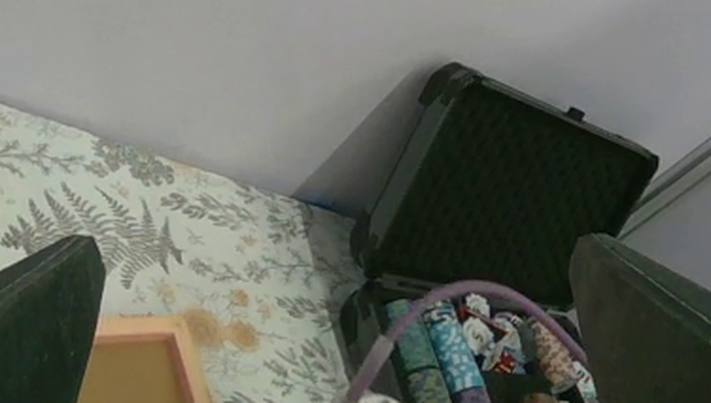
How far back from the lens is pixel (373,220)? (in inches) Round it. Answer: approximately 30 inches
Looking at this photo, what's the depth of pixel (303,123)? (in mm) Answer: approximately 781 millimetres
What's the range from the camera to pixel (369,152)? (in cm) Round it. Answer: approximately 83 centimetres
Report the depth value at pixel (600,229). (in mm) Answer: approximately 914 millimetres
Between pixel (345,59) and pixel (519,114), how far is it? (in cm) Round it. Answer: approximately 17 centimetres
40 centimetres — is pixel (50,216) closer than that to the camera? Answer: no
